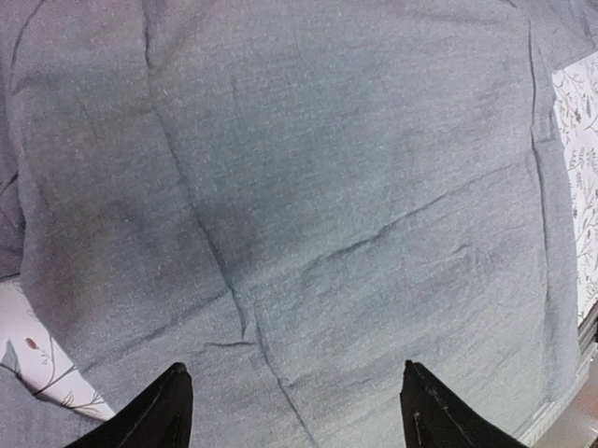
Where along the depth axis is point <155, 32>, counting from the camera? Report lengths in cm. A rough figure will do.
14cm
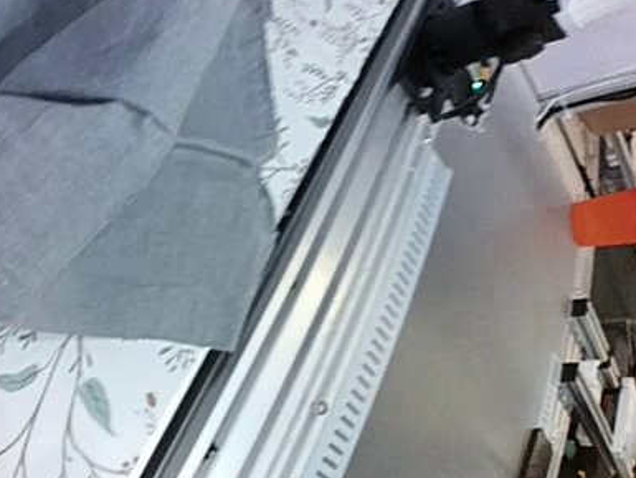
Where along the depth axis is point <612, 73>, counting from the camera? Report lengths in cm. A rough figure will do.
72cm
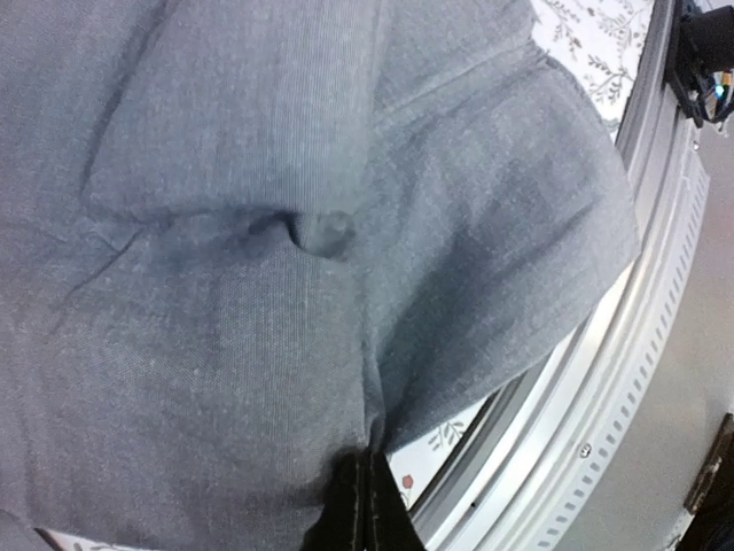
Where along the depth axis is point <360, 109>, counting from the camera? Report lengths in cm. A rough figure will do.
12cm
